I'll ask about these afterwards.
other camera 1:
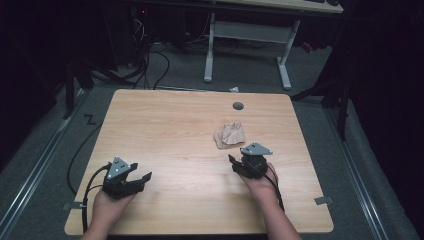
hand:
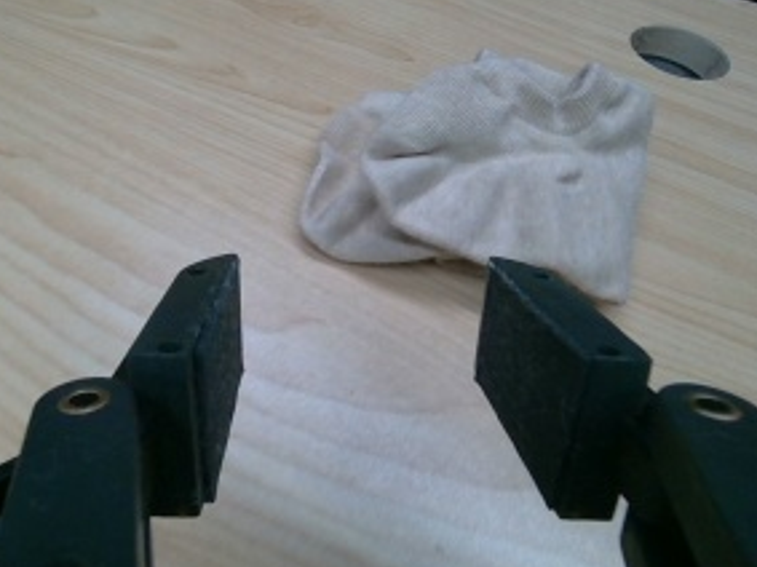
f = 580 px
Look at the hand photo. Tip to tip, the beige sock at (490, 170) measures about 11.4 centimeters.
